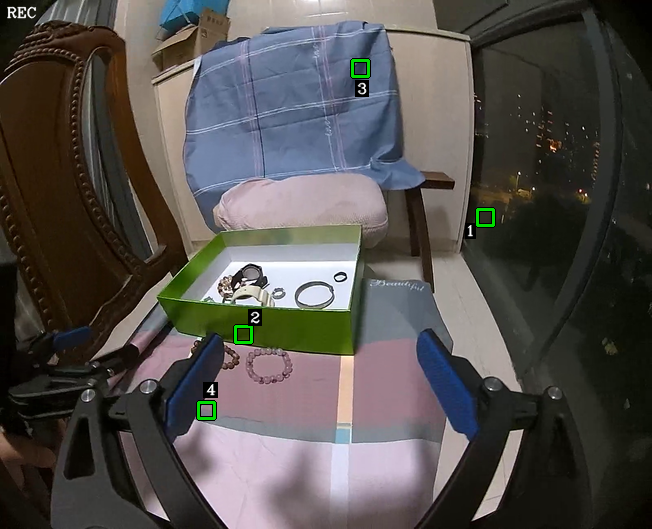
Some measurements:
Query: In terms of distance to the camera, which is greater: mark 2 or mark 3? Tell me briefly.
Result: In this photo, of mark 2 and mark 3, the more distant one is mark 3.
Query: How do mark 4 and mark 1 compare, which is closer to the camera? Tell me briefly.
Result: Between mark 4 and mark 1, the one closer to the camera is mark 4.
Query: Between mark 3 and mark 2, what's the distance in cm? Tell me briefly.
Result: Mark 3 and mark 2 sit about 102.6 centimeters from each other.
